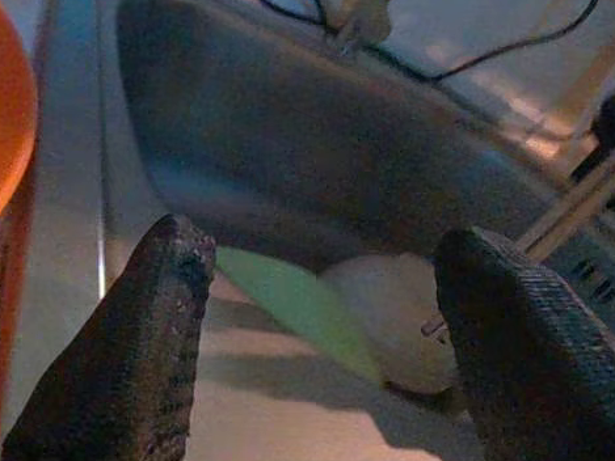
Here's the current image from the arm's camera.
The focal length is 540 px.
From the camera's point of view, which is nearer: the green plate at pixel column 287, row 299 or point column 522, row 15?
the green plate at pixel column 287, row 299
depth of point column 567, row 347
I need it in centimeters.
about 6.6 centimeters
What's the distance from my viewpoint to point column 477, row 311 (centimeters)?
about 8.4 centimeters
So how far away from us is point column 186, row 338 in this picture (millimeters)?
about 76 millimeters
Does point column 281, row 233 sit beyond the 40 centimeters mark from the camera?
yes
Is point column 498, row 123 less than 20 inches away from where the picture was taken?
no
